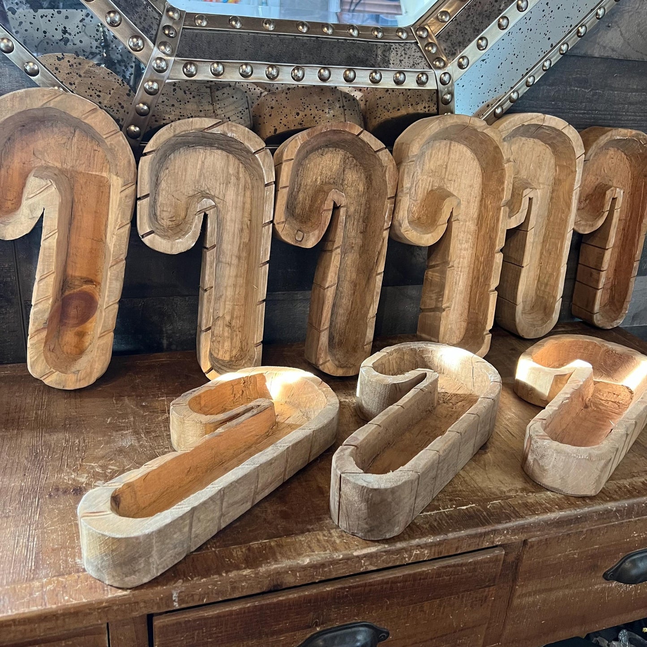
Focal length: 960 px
depth reading for the carved hook shape in wood near (207, 471) - 1.02 meters
